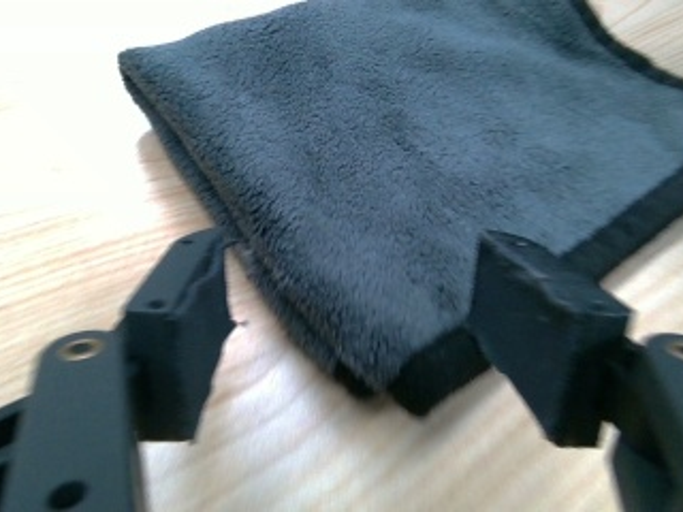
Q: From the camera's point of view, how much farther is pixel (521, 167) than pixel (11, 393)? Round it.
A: About 2 inches
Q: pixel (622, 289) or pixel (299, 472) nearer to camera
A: Pixel (299, 472)
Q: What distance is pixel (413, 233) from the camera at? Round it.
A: About 5 inches
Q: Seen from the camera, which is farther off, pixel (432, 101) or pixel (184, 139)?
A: Pixel (432, 101)
